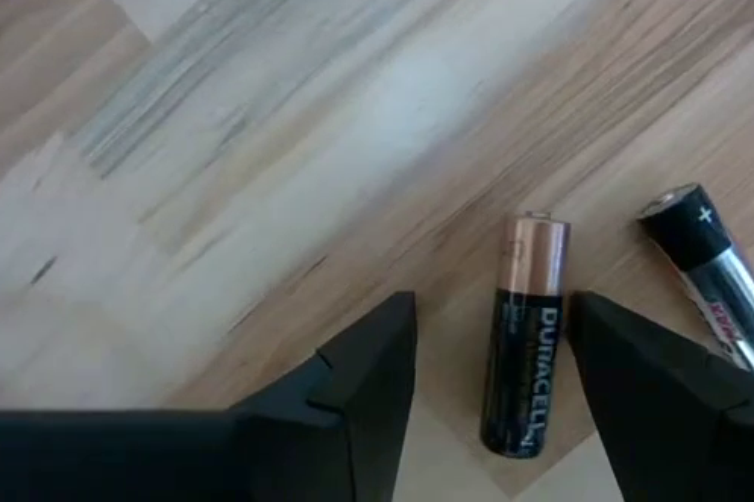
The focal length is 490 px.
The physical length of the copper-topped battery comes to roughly 49 mm.
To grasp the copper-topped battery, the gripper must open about 14 mm.
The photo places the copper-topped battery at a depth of 95 mm.
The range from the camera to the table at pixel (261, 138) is 102 mm.
